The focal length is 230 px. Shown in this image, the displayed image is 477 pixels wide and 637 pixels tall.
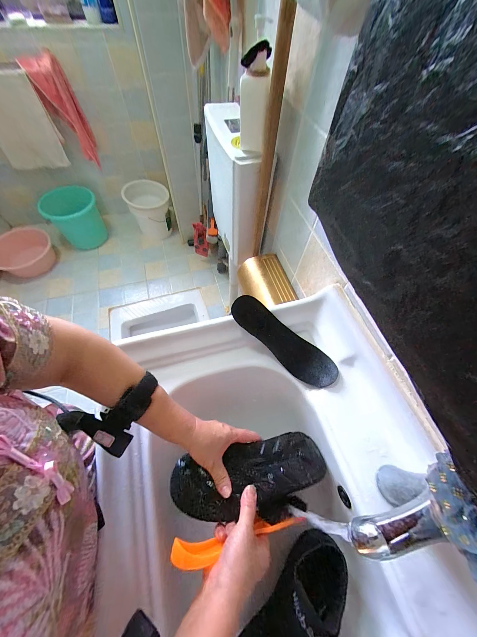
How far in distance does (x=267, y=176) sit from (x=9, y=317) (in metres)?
0.626

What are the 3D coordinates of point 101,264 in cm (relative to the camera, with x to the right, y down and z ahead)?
(-91.7, -36.0, 151.8)

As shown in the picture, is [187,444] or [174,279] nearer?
[187,444]

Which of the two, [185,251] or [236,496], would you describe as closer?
[236,496]

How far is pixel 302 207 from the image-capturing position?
526mm

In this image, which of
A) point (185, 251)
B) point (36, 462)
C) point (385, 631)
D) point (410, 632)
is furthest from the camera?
point (185, 251)

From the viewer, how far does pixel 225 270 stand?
1485mm

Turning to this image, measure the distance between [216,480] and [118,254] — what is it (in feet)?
5.424

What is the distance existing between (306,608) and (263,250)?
77.1 cm

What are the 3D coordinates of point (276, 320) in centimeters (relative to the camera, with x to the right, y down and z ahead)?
(7.5, 0.5, 45.2)

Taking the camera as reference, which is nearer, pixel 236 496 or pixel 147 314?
pixel 236 496

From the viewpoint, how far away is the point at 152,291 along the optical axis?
145.8 centimetres

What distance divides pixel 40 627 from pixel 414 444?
1.404ft

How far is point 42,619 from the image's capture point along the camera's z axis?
0.478ft

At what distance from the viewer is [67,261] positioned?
4.908ft

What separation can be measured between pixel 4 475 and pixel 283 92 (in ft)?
2.324

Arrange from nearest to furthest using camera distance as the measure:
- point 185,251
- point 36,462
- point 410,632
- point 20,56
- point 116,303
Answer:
point 36,462 < point 410,632 < point 20,56 < point 116,303 < point 185,251

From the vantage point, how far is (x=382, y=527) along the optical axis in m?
0.216

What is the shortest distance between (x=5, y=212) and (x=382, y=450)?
2.104 metres

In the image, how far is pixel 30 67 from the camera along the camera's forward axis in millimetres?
927

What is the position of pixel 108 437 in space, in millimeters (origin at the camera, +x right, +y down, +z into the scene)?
(-166, 152, 289)

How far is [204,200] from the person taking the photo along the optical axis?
4.944 ft

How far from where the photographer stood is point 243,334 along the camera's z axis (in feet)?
1.470
